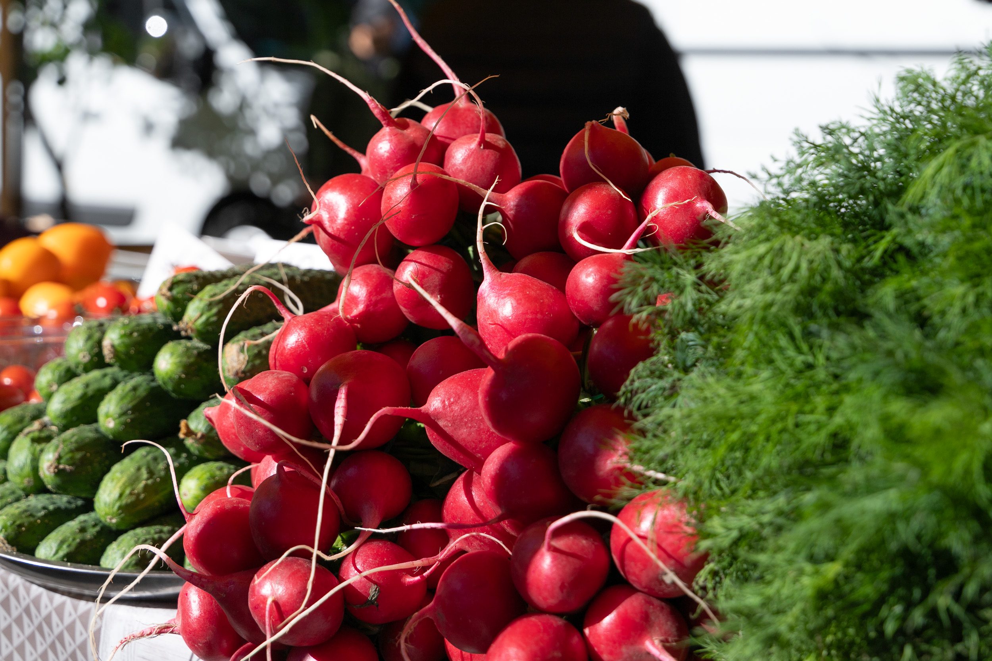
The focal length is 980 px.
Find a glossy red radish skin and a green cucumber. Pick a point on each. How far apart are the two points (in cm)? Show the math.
Glossy red radish skin: at (661, 539), depth ≈ 34.3 cm
Green cucumber: at (141, 485), depth ≈ 54.3 cm
Offset in the image plane ≈ 25.6 cm
Depth offset = 54.3 - 34.3 = 20.0 cm
Straight-line distance = √(offset in the image plane² + depth offset²) = √(25.6² + 20.0²) = 32.5 cm
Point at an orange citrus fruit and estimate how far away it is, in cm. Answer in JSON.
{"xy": [78, 252], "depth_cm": 98.9}
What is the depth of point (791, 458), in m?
0.31
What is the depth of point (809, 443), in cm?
30.2
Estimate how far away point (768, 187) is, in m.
0.36
